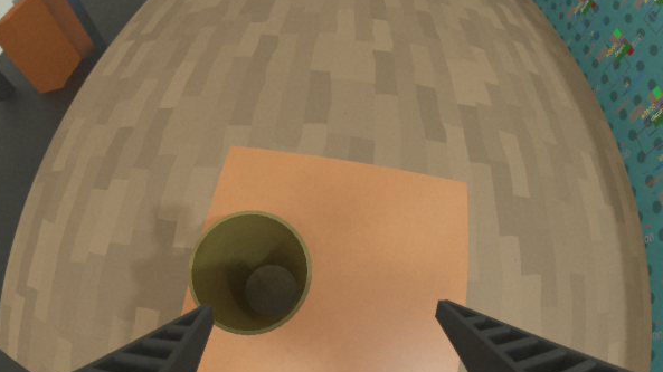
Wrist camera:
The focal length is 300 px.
1. L/R offset to the cup from the tips?
Left by 6 cm.
2. Please report the left/right offset of the point at column 415, row 310 from the gripper.
Right by 11 cm.
3. Left/right offset of the point at column 446, row 121 with respect to the end effector?
Right by 20 cm.
4. What 3D move, in the hand's own frame, puts the fingertips on the point at column 341, row 152?
Right by 4 cm; up by 5 cm; forward by 27 cm.
